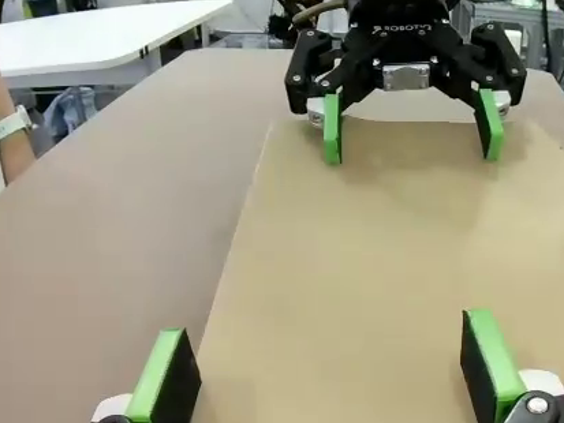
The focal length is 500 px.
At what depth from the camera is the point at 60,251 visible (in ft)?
1.164

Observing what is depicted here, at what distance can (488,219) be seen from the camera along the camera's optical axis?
8.73 inches

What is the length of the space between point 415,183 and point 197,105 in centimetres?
38.8

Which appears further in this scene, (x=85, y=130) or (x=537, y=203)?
(x=85, y=130)

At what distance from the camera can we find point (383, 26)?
32.6 centimetres

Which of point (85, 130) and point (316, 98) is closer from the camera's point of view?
point (316, 98)

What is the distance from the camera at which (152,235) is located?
369 mm

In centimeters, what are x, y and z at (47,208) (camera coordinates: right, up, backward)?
(-20.8, 0.2, -40.5)

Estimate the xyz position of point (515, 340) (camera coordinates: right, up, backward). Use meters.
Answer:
(0.081, -0.046, -0.156)

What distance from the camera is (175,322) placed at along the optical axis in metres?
0.294

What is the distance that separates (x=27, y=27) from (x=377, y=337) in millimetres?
1390

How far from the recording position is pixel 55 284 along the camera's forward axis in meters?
0.324

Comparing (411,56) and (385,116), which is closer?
(411,56)

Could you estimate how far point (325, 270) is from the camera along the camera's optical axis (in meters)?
0.201

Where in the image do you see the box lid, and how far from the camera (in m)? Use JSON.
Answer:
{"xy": [428, 269], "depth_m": 0.195}

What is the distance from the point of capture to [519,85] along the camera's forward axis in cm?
28.0

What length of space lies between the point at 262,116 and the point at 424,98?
0.201 meters

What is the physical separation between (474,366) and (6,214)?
1.338ft
